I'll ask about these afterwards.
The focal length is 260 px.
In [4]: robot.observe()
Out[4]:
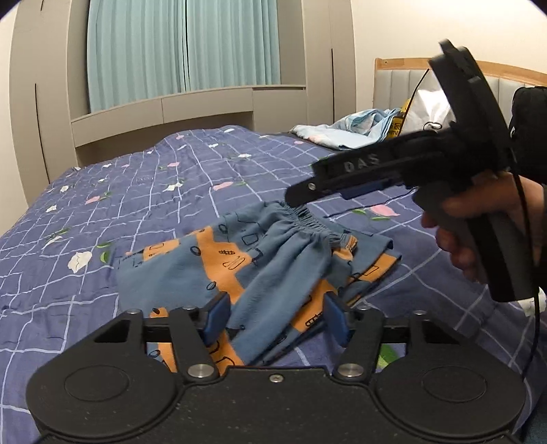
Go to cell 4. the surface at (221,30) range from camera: 167 cm
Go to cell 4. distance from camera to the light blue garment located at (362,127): 112 cm
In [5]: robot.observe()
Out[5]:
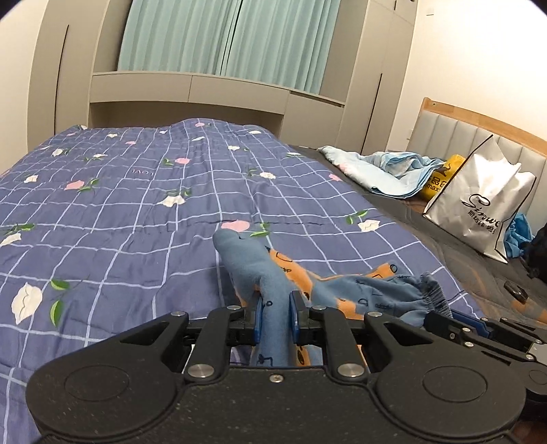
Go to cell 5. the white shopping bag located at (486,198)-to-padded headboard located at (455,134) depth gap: 64 cm
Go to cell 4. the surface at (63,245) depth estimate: 31 cm
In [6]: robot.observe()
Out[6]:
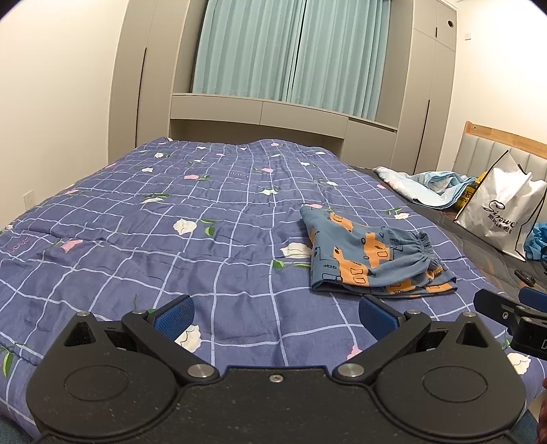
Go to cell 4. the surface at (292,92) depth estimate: 180 cm
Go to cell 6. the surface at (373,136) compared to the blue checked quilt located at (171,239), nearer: the blue checked quilt located at (171,239)
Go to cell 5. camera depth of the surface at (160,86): 127 cm
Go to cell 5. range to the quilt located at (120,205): 36 cm
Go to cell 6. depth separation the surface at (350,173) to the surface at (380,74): 107 cm
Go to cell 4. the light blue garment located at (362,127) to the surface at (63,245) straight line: 124 cm
